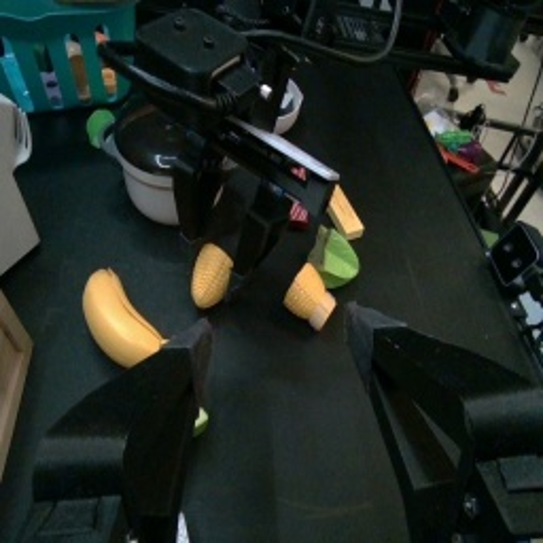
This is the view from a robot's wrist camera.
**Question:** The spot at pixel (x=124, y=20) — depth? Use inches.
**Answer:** 15.9 in

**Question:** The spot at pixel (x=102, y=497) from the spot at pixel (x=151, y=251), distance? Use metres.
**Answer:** 0.282 m

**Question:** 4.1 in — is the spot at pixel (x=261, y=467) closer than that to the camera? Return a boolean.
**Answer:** false

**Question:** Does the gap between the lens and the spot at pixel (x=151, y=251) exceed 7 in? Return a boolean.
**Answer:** true

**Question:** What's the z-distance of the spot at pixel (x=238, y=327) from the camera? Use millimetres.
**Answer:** 304 mm

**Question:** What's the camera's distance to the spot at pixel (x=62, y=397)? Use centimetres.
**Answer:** 25.3 cm

